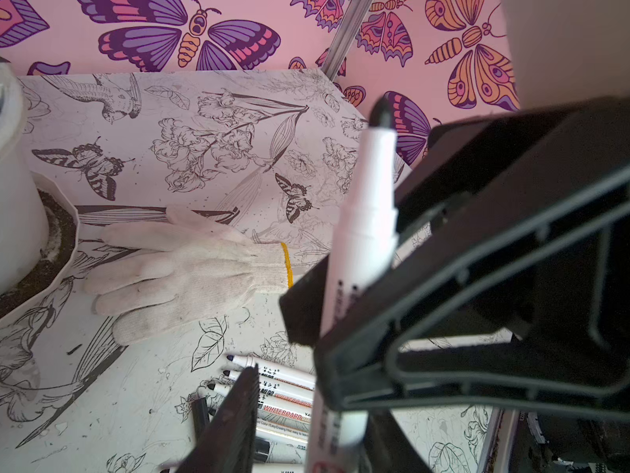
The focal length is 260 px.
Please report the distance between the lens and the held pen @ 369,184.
The depth is 5.4 centimetres.

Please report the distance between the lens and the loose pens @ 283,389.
The depth is 27.3 centimetres.

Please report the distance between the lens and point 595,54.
The depth is 6.8 centimetres.

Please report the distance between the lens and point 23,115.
The depth is 15.8 centimetres.

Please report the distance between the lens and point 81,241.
The depth is 26.1 centimetres.

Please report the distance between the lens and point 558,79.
The depth is 7.8 centimetres.

